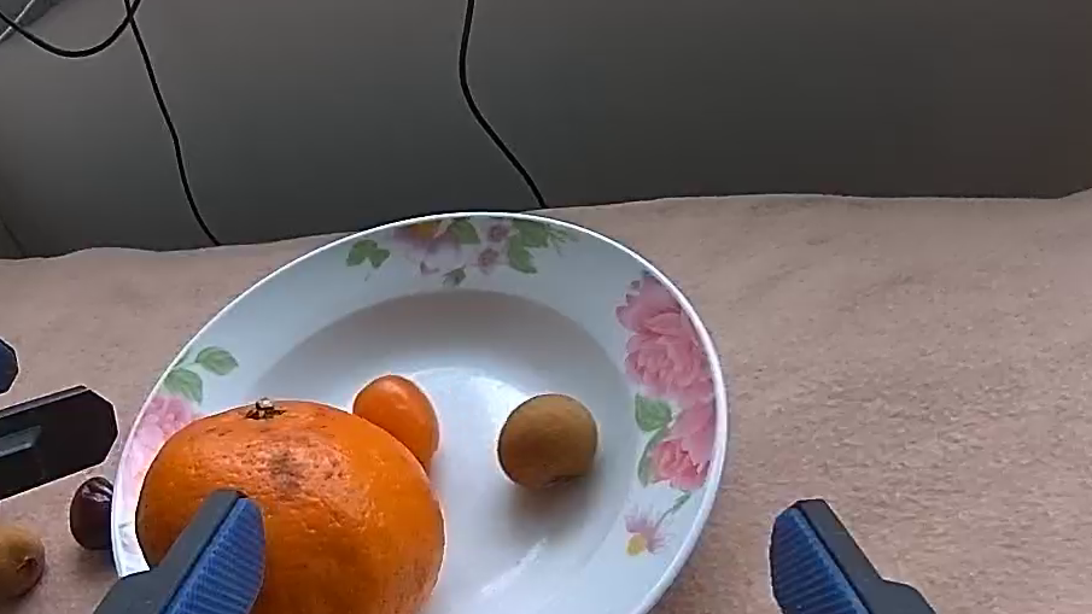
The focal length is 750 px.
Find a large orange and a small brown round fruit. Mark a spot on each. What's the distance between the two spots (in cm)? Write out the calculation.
Large orange: at (356, 532), depth: about 14.3 cm
Small brown round fruit: at (550, 439), depth: about 19.4 cm
Gap across the image: about 4.3 cm
Depth gap = 19.4 - 14.3 = 5.1 cm
Straight-line distance = sqrt(gap across the image^2 + depth gap^2) = sqrt(4.3^2 + 5.1^2) = 6.7 cm
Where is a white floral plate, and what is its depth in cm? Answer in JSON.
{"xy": [490, 309], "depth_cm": 24.7}
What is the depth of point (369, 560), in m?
0.143
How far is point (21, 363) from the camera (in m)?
0.306
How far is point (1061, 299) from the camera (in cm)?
21.7
